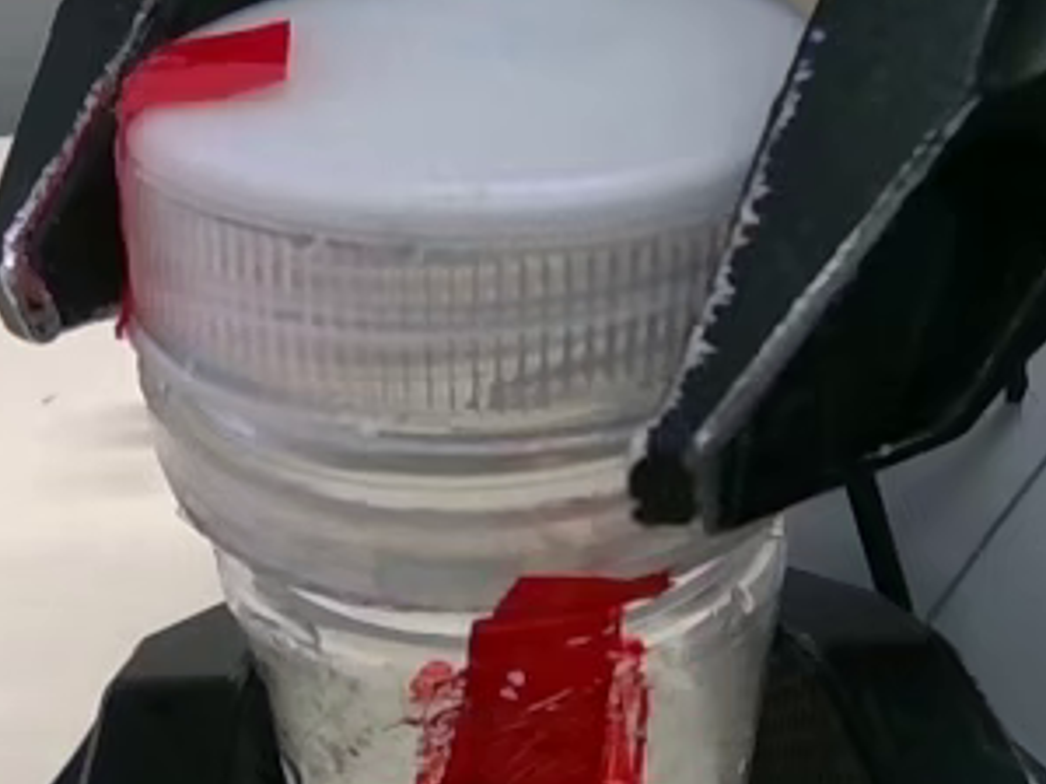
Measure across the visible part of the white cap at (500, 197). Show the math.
True span ≈ 2.9 cm
Edge pixels: (127, 197), (736, 197)
Apparent span = 736 - 127 = 609 px
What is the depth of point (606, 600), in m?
0.066
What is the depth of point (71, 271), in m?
0.077
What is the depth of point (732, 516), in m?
0.061
